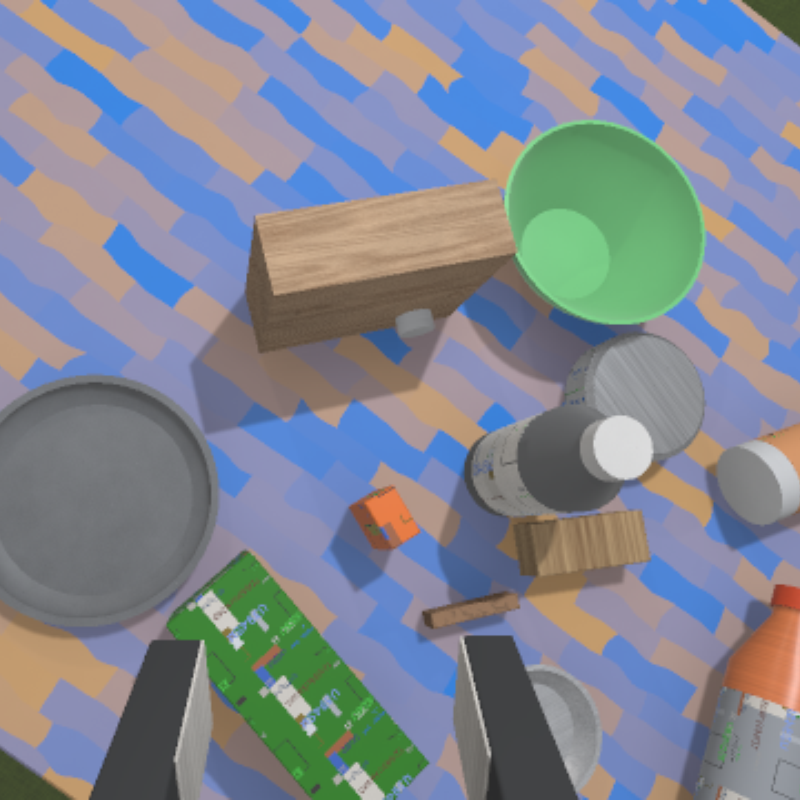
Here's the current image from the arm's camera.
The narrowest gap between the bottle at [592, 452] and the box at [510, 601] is 46 mm.
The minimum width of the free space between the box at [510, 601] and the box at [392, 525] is 48 mm.
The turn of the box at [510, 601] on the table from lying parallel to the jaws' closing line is 11°.
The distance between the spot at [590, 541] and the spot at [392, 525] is 132 mm.
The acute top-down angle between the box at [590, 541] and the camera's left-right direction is 8°.
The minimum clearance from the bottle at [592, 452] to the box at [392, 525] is 53 mm.
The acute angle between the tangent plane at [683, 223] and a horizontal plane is 66°.
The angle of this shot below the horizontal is 72°.
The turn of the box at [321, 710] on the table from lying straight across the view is 48°.
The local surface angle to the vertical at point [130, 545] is 90°.
